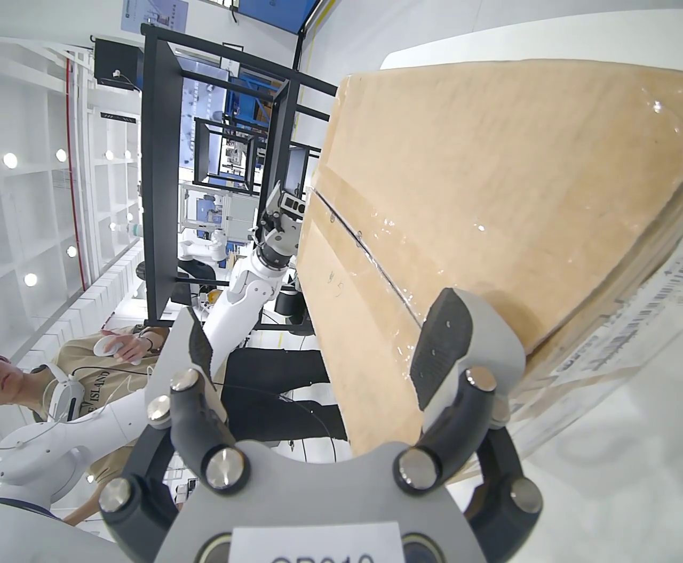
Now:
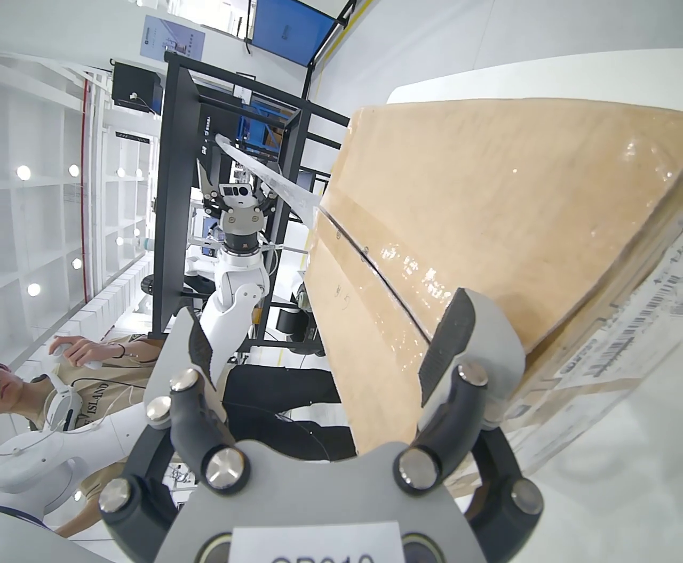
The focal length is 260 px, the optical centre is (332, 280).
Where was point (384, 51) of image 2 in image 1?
[379, 16]
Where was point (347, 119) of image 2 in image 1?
[335, 88]
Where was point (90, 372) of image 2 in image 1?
[91, 360]
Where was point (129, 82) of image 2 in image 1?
[112, 59]
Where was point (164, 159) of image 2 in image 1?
[146, 140]
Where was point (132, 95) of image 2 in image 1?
[115, 72]
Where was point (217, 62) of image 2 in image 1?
[202, 33]
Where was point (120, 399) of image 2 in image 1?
[121, 387]
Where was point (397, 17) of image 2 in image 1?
out of view
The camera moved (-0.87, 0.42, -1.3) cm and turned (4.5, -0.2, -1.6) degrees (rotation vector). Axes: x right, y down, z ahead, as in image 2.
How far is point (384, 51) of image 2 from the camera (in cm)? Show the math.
In image 1: (379, 16)
Lens distortion: too large to triangulate
Estimated depth ≈ 185.6 cm
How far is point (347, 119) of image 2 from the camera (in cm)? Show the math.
In image 1: (335, 88)
Lens distortion: too large to triangulate
Estimated depth ≈ 74.0 cm
